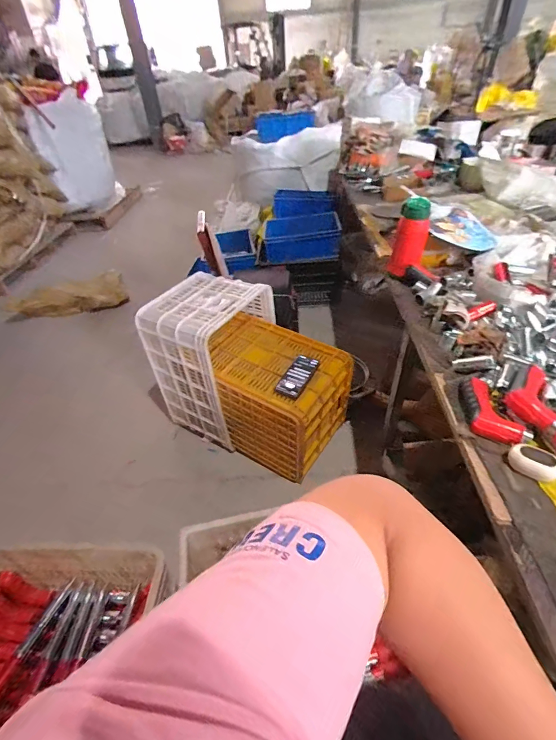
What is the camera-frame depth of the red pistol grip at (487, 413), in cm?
60.2
